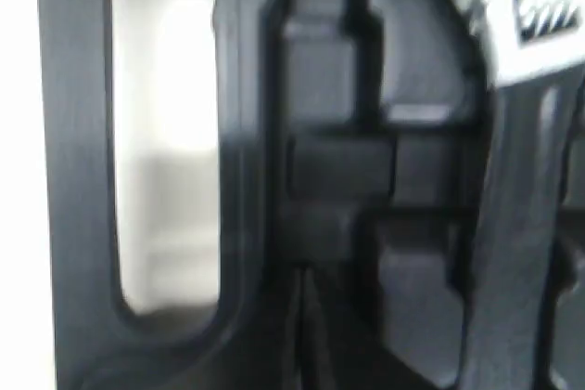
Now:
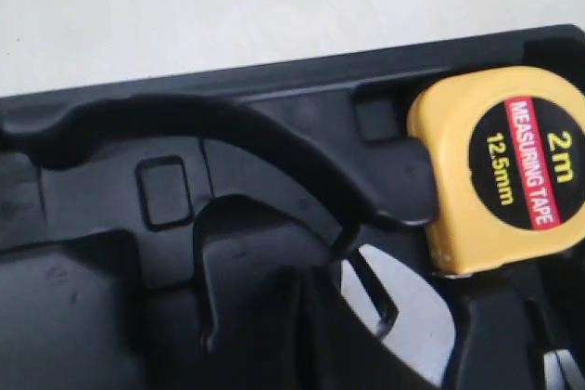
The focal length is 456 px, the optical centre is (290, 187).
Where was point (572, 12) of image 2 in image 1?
out of view
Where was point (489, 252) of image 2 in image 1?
out of view
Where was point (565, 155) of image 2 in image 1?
out of view
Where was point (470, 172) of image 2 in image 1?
out of view
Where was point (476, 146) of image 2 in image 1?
out of view
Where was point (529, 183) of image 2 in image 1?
out of view
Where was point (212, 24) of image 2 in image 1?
out of view
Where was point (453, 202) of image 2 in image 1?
out of view
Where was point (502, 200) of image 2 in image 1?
out of view
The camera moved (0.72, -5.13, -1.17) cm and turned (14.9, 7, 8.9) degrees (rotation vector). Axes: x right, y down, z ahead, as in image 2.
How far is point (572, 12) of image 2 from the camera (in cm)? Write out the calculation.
In image 1: out of view, so can't triangulate
Estimated depth ≈ 16.8 cm
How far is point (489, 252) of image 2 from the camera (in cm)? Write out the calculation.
In image 1: out of view, so can't triangulate
Estimated depth ≈ 12.2 cm
